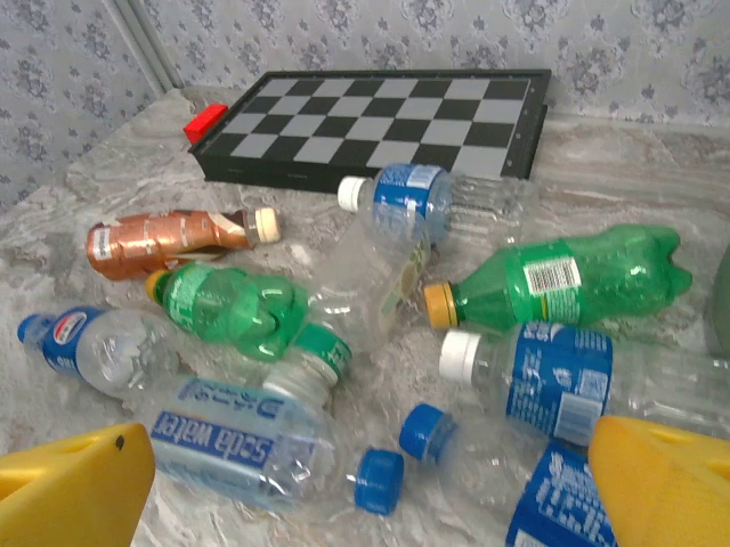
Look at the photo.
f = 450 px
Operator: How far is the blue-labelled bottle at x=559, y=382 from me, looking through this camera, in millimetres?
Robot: It's 222 mm away.
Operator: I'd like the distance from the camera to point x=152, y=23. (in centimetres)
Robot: Somewhere near 69.7 cm.
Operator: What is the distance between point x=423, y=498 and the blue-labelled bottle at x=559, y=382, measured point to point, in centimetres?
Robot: Roughly 10.4 cm.
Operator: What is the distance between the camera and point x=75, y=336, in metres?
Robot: I'd say 0.312 m.
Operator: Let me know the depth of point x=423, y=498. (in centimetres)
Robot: Estimated at 25.5 cm.
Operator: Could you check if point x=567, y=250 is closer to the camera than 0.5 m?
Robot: yes
